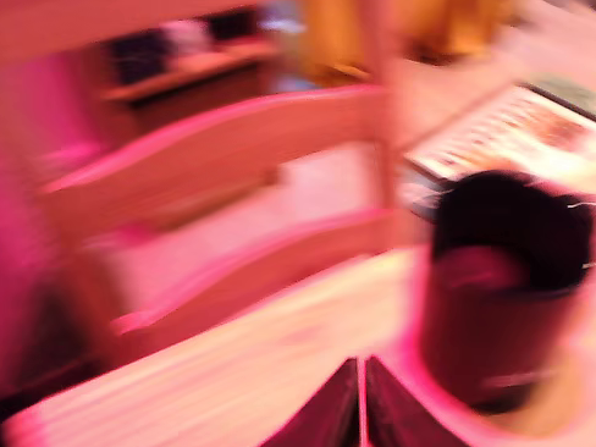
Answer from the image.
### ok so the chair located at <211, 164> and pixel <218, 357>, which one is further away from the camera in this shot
The chair located at <211, 164>

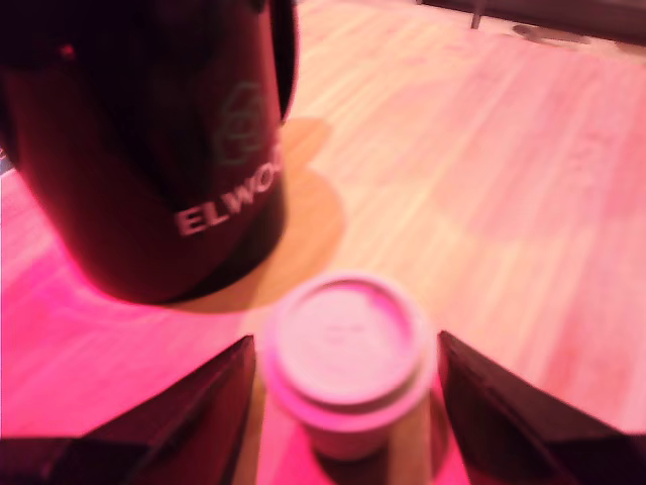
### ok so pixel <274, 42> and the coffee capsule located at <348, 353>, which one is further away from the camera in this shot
Pixel <274, 42>

